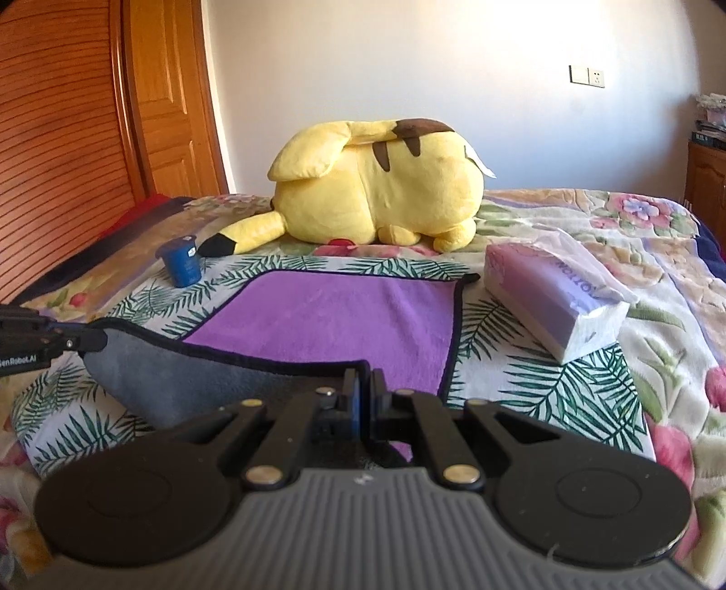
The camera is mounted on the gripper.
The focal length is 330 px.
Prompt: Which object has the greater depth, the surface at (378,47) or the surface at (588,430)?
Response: The surface at (378,47).

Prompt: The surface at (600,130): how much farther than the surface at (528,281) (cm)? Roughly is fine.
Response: Around 76 cm.

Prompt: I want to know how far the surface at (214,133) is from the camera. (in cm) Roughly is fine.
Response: Around 156 cm.

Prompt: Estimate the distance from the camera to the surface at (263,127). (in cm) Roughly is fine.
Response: Around 155 cm.

